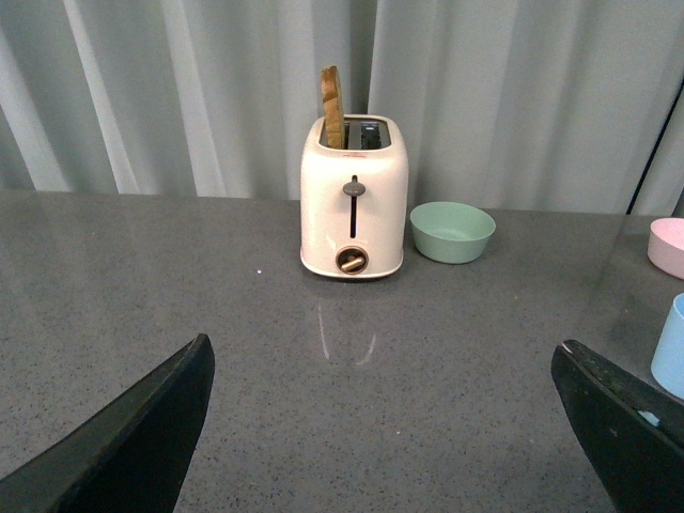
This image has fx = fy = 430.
how do i move the hand so it points straight at the cup at (668, 358), left/right and up/down
A rough figure will do.
30 cm right and 21 cm down should do it.
Is the cup at (668, 358) beyond where the jaws end up after a 40 cm advance along their pointing direction?
nope
